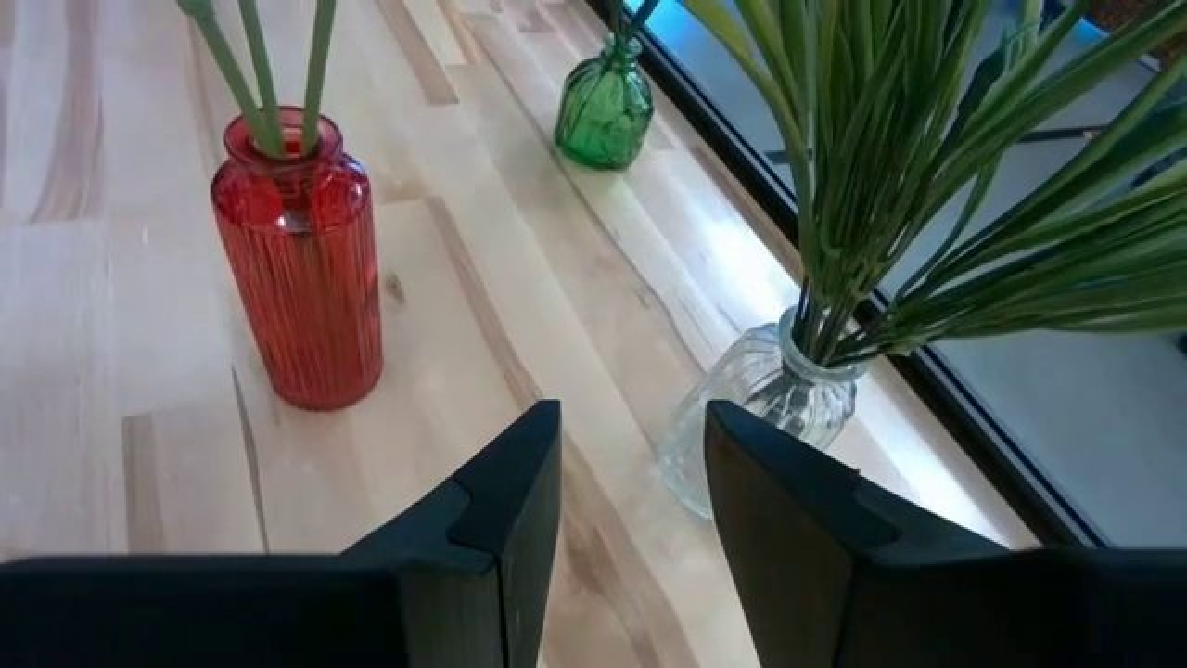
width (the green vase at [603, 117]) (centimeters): 6.3
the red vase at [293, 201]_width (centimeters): 5.1
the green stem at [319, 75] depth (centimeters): 17.5
